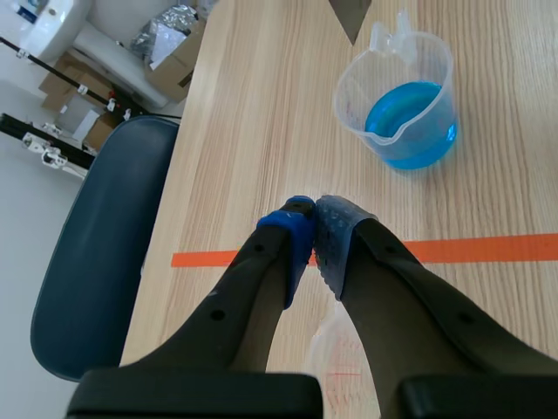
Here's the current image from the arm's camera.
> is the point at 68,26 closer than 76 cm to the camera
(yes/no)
No.
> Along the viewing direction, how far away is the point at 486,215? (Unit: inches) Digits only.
10.7
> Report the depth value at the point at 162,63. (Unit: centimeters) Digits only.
193.3
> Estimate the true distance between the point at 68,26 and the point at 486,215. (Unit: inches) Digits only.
84.0
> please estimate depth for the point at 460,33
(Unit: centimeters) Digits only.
34.2
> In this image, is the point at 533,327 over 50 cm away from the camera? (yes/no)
No.
